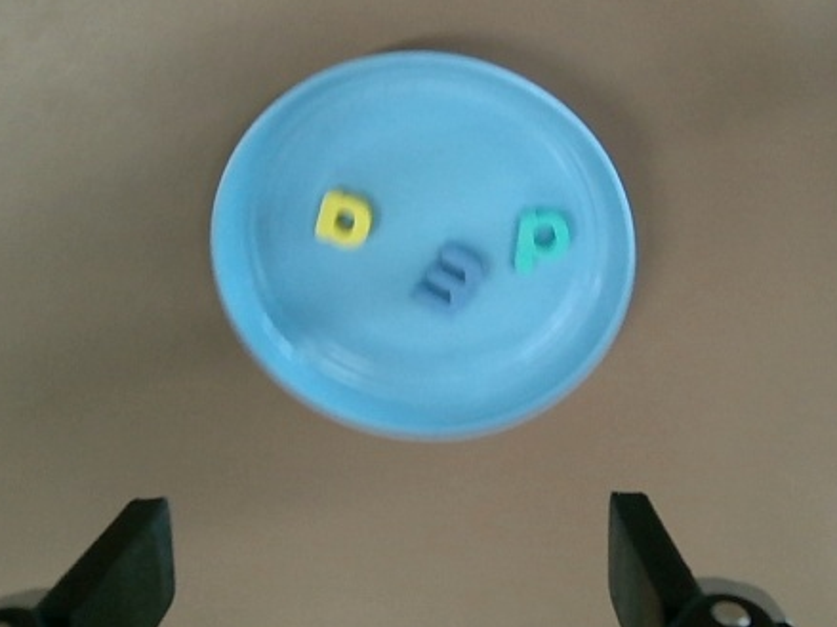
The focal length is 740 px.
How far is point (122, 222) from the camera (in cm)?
37.1
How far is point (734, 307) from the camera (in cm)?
37.4
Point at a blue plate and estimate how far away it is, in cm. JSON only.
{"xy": [424, 248], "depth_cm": 36.4}
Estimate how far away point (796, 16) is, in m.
0.317
